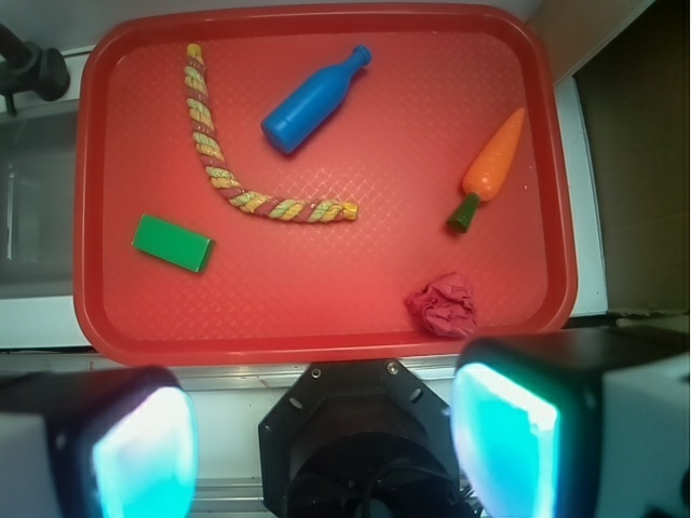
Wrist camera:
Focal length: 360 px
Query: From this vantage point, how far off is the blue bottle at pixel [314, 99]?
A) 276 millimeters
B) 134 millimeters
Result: A
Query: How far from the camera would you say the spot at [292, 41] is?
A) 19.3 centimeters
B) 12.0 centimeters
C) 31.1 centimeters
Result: C
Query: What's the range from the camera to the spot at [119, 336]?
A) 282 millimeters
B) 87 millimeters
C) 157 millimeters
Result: A
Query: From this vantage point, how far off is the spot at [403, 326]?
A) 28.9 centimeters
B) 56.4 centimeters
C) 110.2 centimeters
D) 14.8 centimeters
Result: A
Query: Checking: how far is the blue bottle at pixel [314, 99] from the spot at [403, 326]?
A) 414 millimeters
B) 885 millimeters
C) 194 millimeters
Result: C
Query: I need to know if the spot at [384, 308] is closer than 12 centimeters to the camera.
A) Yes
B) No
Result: B
